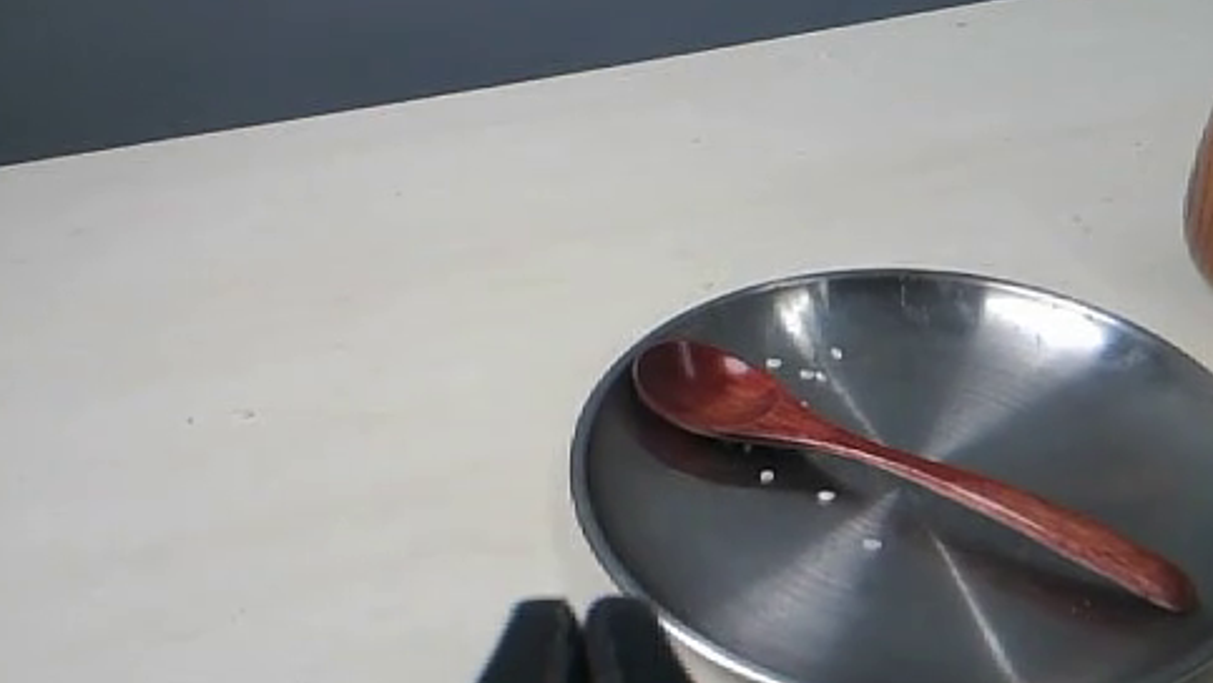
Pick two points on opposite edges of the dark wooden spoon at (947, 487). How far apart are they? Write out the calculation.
Real size ~ 17.5 cm
Edges: (637, 363), (1194, 586)
Size in the image = sqrt((1194 - 637)**2 + (586 - 363)**2) = 600 px
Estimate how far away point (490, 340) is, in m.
0.467
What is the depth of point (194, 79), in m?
0.953
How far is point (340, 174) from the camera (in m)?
0.599
